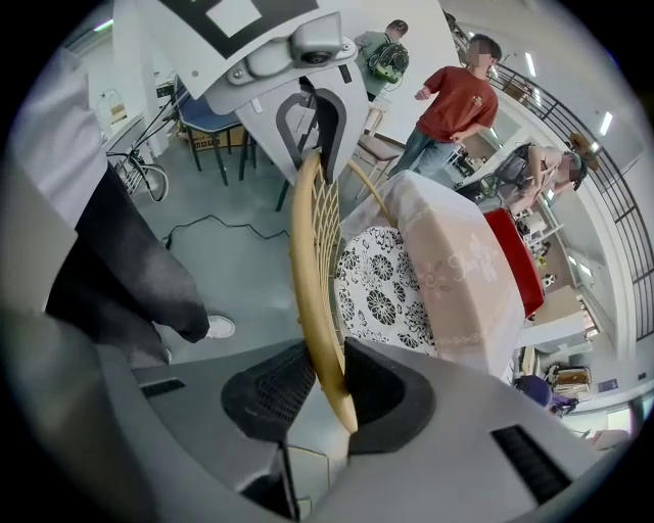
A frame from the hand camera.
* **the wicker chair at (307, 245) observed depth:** 104 mm
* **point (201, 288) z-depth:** 672 mm
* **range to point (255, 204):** 961 mm
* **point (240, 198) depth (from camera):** 942 mm
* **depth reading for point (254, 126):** 88 mm
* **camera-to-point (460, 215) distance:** 419 mm
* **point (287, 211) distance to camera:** 1018 mm
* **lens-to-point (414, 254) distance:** 397 mm
